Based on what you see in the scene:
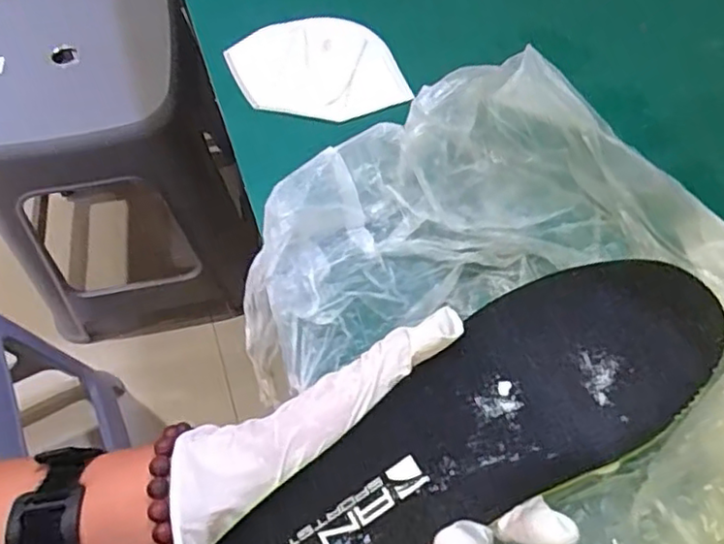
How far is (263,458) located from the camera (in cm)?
29.3

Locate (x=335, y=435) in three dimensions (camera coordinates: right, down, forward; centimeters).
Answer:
(-1.2, 7.3, 29.2)

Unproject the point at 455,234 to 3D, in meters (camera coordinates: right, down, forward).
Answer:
(0.057, -0.023, 0.388)

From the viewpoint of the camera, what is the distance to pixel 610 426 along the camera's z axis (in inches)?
11.94

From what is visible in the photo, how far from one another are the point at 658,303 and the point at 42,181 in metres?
0.749

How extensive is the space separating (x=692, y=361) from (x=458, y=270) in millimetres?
132

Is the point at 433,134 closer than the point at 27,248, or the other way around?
the point at 433,134

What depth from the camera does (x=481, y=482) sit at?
29.6 cm

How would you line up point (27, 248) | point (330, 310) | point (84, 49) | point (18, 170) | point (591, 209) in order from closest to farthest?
point (330, 310) → point (591, 209) → point (18, 170) → point (27, 248) → point (84, 49)

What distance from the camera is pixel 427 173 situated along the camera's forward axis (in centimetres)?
37.6

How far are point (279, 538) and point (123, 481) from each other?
9.2cm

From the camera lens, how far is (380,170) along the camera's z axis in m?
0.388

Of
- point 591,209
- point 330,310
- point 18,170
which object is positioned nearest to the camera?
point 330,310

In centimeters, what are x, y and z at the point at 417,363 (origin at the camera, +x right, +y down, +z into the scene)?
(2.6, 4.2, 30.4)

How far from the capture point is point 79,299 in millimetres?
1012

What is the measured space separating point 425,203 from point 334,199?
0.186 ft

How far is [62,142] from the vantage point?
782 mm

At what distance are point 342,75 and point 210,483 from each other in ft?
0.964

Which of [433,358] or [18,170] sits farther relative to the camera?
[18,170]

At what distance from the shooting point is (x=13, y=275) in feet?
5.388

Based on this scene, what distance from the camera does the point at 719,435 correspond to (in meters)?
0.306

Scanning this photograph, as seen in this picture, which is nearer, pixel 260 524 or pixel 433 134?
pixel 260 524

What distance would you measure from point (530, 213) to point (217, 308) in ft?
2.649
